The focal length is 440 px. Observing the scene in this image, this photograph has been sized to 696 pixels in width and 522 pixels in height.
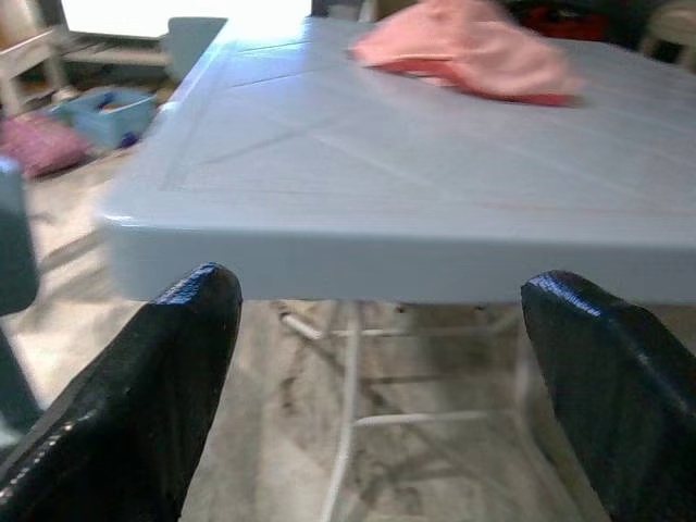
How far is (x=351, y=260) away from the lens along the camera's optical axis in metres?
0.19

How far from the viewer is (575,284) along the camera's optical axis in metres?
0.09

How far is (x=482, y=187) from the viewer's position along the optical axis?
243mm

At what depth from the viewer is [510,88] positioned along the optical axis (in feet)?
1.31

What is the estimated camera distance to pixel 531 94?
402 mm

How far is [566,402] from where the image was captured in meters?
0.08

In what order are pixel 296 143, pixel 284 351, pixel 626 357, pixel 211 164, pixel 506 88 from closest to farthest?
pixel 626 357
pixel 211 164
pixel 296 143
pixel 506 88
pixel 284 351

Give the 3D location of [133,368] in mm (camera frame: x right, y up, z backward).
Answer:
(-30, -15, -61)

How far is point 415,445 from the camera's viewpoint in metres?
0.93

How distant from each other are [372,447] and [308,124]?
0.78 meters

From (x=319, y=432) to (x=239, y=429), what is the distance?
0.551 feet

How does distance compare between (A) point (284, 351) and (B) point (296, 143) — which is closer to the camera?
(B) point (296, 143)

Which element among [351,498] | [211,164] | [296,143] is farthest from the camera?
[351,498]

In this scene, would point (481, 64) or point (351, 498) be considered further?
point (351, 498)

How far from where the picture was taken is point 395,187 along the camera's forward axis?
0.756 ft

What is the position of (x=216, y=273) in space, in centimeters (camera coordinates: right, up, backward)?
(-2.8, -0.4, -9.3)

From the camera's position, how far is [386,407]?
3.298 ft

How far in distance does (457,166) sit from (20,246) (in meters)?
0.47

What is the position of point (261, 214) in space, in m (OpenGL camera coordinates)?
(-0.036, 0.018, -0.187)

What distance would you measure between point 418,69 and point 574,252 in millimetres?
312

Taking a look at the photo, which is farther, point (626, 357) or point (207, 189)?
point (207, 189)

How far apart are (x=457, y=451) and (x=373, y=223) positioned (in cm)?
87.8

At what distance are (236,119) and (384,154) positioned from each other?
0.359ft
